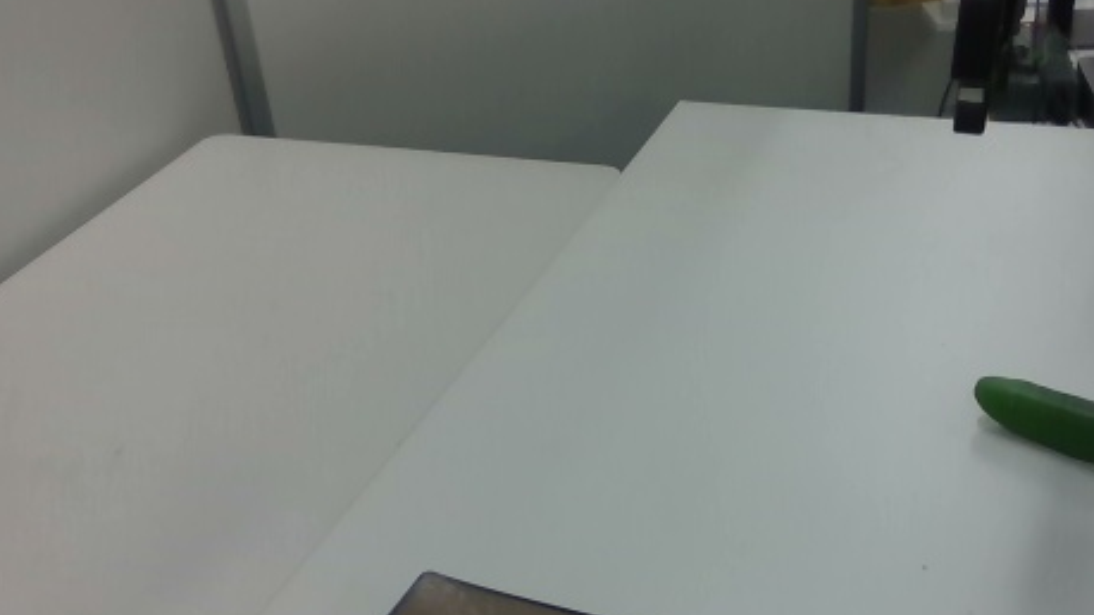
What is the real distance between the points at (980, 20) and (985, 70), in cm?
3.3
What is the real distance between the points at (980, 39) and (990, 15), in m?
0.016
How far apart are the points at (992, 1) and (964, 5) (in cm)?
1.9
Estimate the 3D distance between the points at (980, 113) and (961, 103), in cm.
1.7
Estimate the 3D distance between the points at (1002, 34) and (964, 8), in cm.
4.6
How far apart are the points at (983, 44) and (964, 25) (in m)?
0.018
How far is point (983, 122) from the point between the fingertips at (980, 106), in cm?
5.1
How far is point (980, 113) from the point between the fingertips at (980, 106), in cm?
5.2
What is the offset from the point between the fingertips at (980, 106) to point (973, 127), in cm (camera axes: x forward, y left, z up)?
-4.4, 1.7, -2.7
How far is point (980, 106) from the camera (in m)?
1.021
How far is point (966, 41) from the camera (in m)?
0.978
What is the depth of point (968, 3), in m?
0.966
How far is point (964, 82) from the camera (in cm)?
100.7
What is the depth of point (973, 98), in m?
1.013
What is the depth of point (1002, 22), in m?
1.008
